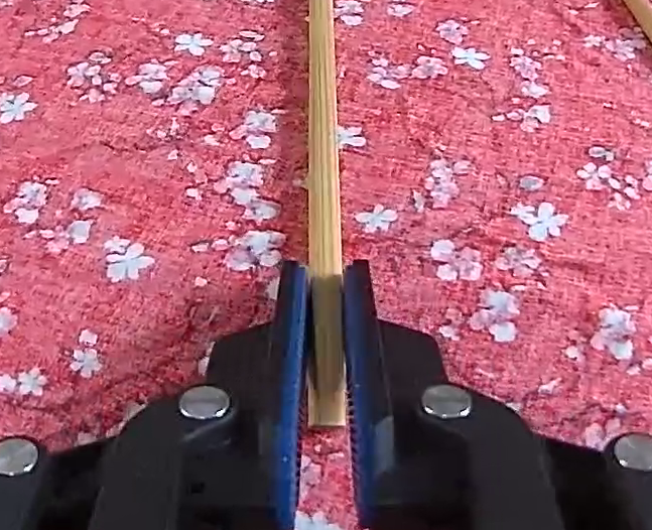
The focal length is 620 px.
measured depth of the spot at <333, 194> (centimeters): 14
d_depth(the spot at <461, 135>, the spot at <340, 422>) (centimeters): 4
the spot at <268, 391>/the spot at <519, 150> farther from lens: spot at <519, 150>
